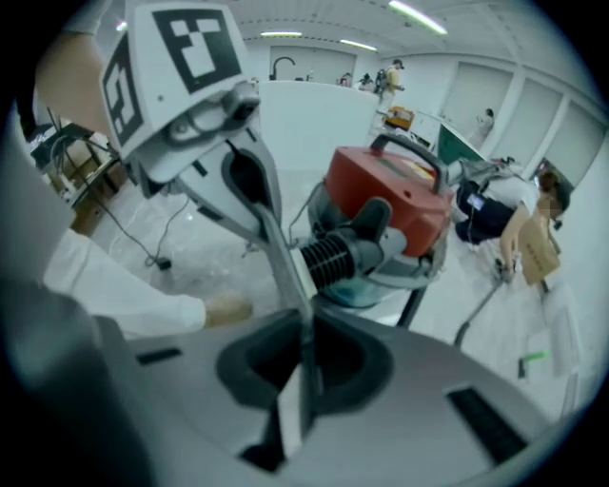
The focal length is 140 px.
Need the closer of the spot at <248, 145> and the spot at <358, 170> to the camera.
spot at <248, 145>
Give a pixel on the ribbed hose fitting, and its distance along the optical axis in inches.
<327, 256>, 5 inches
